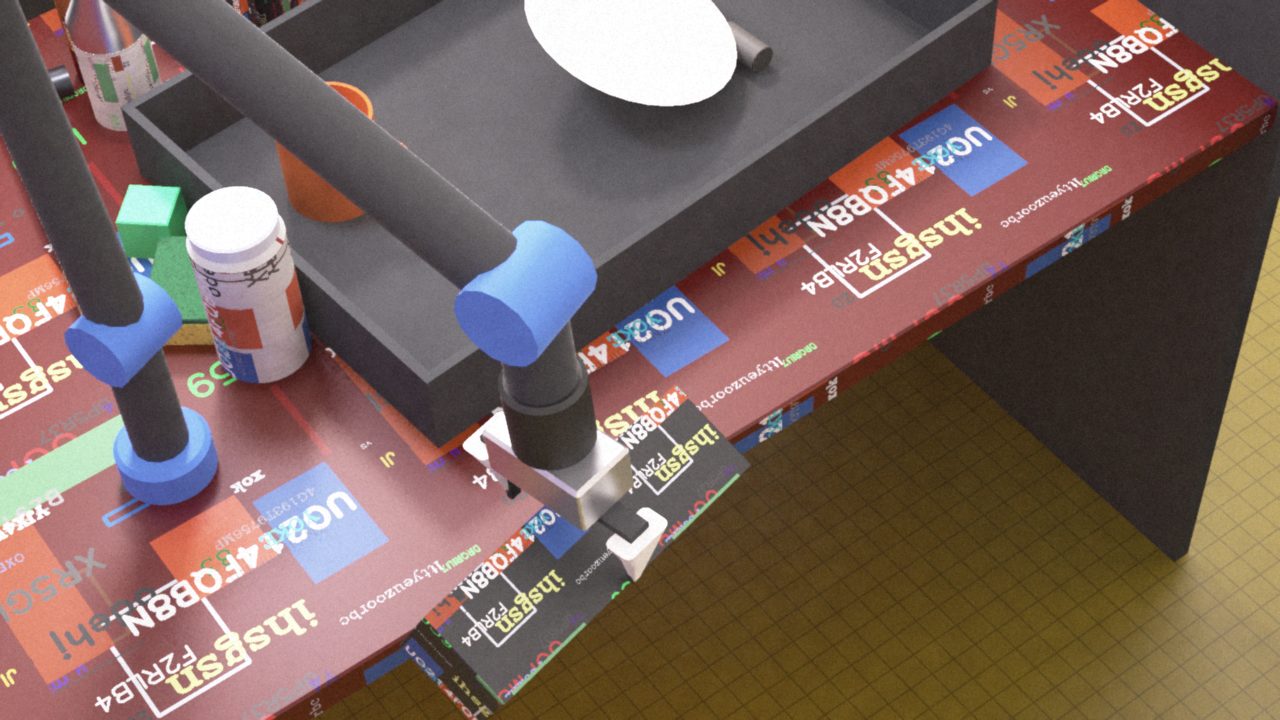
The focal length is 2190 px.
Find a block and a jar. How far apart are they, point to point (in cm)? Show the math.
Block: at (150, 218), depth: about 172.3 cm
Jar: at (248, 284), depth: about 157.3 cm
Gap in the image plane: about 11.9 cm
Depth gap = 172.3 - 157.3 = 15.0 cm
Total distance = sqrt(gap in the image plane^2 + depth gap^2) = sqrt(11.9^2 + 15.0^2) = 19.1 cm
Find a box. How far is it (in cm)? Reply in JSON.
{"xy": [566, 565], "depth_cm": 131.9}
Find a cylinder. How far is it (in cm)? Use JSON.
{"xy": [750, 49], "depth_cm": 184.7}
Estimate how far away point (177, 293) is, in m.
1.69
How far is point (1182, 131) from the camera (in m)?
1.80
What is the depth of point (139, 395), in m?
1.51
